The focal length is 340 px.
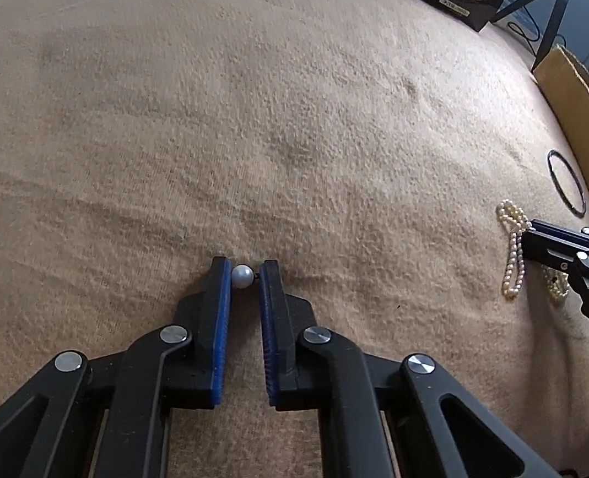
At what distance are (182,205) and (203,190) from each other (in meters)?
0.011

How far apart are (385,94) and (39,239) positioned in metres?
0.202

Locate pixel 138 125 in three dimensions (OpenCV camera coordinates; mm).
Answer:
(-68, -49, 132)

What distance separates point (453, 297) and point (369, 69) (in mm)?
150

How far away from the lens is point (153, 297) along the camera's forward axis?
0.110 m

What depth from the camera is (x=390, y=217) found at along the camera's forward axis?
15.6 centimetres

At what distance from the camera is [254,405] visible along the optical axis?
107 millimetres

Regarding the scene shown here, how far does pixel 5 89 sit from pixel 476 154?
0.285 metres

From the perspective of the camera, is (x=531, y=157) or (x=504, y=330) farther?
(x=531, y=157)

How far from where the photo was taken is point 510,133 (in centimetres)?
23.6

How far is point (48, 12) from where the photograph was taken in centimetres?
13.7

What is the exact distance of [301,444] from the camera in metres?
0.106

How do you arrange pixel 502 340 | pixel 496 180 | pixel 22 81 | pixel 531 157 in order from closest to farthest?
pixel 22 81, pixel 502 340, pixel 496 180, pixel 531 157

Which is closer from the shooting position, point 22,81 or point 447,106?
point 22,81

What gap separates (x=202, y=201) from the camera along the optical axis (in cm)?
12.9

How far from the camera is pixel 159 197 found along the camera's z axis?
0.124m

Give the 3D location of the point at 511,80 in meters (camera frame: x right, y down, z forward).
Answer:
(0.253, -0.161, 0.295)
